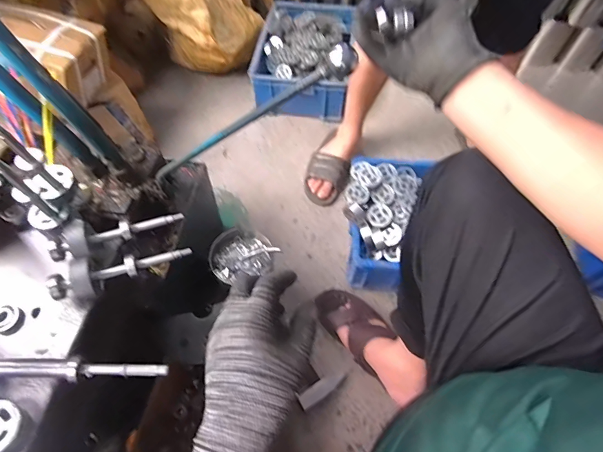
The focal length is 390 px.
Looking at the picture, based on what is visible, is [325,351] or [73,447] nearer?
[73,447]

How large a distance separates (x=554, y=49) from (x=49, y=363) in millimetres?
1702

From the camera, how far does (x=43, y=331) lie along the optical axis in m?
0.45

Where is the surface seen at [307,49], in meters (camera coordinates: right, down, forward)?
(0.015, -0.540, 1.192)

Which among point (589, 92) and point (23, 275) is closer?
point (23, 275)

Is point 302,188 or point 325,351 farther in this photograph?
point 302,188

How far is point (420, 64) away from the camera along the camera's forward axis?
1.464 feet

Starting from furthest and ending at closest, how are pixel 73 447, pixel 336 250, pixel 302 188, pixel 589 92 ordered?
pixel 589 92, pixel 302 188, pixel 336 250, pixel 73 447

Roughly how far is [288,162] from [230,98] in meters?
0.33

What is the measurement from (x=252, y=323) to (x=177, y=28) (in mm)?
1129

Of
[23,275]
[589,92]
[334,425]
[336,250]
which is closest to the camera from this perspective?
[23,275]

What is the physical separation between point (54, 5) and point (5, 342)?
1.02 meters

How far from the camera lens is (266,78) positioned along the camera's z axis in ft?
3.75

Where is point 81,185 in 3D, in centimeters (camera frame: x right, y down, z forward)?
(-38.7, -7.2, 66.0)

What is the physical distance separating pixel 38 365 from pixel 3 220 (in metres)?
0.21

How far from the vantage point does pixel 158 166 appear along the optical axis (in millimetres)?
718

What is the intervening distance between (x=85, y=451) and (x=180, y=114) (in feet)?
3.37

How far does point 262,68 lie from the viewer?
1252 mm

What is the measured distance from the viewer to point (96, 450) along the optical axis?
722 mm

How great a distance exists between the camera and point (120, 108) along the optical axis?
3.406 feet

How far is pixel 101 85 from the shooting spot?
3.226ft

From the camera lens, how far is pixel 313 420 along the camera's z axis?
2.624 feet

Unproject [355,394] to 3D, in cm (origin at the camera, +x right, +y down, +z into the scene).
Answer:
(11.6, 36.4, 84.5)
